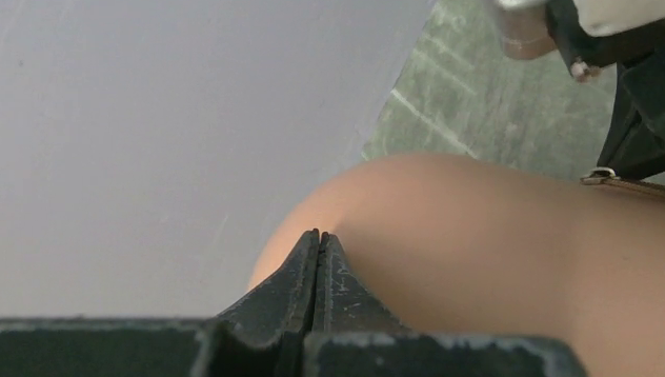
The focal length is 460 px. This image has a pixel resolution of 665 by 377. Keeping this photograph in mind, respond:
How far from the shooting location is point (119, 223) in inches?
13.07

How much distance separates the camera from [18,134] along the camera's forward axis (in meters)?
0.269

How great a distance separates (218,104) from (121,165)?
0.082m

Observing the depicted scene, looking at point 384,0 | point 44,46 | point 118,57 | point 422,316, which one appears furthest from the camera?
point 384,0

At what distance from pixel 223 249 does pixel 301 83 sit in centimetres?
15.9

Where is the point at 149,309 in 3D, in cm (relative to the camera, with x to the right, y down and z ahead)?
(-15.0, 9.9, 37.5)

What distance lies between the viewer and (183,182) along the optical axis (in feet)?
1.157

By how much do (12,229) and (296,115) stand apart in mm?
221

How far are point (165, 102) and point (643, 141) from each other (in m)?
0.284

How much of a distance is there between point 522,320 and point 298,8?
309 mm

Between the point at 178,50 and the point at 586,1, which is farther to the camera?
the point at 178,50

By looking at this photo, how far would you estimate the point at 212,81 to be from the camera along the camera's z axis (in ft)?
1.103

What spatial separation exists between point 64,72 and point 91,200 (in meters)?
0.087

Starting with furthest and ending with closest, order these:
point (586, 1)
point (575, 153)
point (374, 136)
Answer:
1. point (374, 136)
2. point (575, 153)
3. point (586, 1)

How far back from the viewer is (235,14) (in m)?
0.327

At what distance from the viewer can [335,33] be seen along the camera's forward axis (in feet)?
1.280

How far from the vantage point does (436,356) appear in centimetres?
3.2

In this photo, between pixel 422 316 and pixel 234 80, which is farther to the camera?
pixel 234 80

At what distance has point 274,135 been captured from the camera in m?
0.391

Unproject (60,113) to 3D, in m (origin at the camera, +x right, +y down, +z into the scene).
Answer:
(-0.166, -0.046, 0.280)

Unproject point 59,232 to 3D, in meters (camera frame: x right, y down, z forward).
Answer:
(-0.183, 0.029, 0.306)

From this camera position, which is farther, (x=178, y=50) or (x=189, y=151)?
(x=189, y=151)

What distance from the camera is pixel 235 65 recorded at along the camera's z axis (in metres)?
0.343
